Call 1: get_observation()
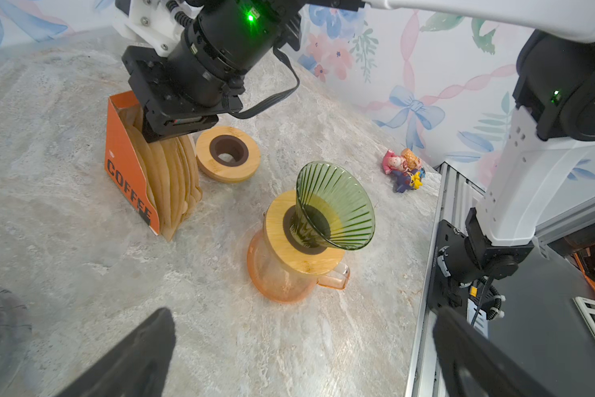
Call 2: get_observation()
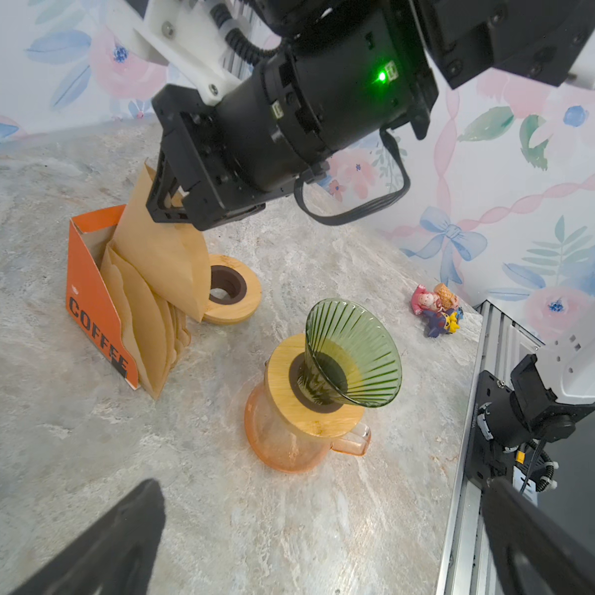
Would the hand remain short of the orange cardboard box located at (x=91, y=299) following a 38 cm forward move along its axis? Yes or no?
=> No
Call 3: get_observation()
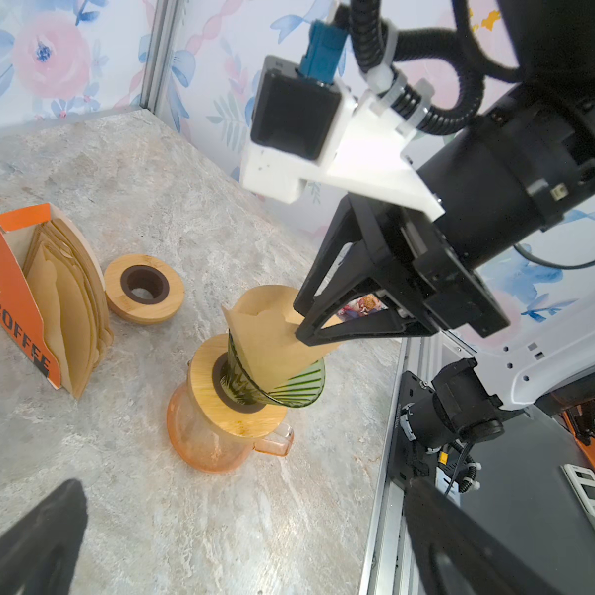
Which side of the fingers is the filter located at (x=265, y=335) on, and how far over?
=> 1.4 cm to the right
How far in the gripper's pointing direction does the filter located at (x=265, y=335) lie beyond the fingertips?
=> 14.3 cm
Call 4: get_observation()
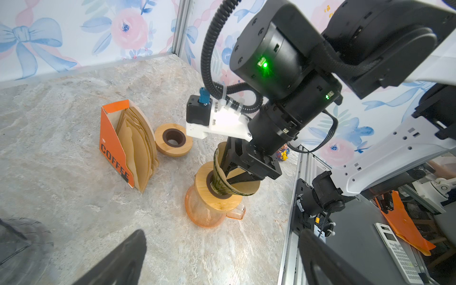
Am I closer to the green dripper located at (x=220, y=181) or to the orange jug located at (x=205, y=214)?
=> The green dripper
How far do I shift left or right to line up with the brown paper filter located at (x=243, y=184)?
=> 3.5 cm to the right
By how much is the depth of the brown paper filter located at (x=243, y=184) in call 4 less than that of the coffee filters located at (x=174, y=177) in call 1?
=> 4.2 cm
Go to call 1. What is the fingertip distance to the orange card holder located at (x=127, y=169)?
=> 30.6 cm
